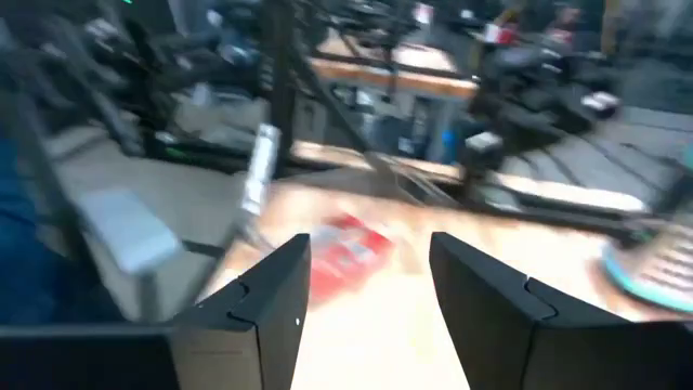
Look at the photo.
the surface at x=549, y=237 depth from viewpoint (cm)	61.0
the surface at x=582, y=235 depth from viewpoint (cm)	62.5
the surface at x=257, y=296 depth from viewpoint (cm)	6.7
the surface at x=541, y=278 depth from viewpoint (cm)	51.5
